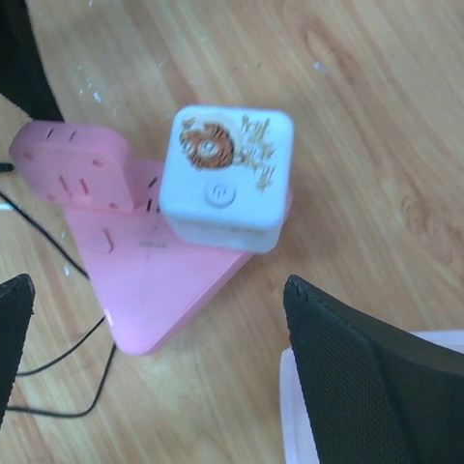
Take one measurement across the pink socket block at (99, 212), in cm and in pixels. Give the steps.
Actual span ≈ 13.6 cm
Opposite edges: (20, 131), (197, 313)
Span in pixels = √((197 - 20)² + (313 - 131)²) = 254 px
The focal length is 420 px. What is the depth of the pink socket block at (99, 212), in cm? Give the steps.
Depth = focal length · actual span / span in pixels = 420 · 13.6 / 254 = 22.5 cm
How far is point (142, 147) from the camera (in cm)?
28.8
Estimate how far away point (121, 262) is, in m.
0.244
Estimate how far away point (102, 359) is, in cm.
28.7
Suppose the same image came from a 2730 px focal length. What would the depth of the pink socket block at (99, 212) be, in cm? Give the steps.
Depth = focal length · actual span / span in pixels = 2730 · 13.6 / 254 = 146.2 cm
